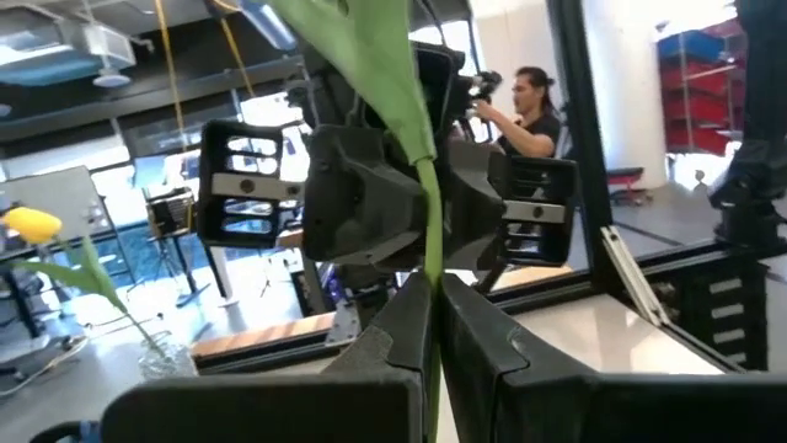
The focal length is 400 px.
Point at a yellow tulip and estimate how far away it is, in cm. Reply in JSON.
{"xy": [37, 225], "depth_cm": 40.0}
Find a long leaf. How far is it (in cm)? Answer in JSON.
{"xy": [71, 277], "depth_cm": 39.8}
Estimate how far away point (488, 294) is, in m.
0.65
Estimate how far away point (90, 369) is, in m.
2.84
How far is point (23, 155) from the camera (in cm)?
379.6
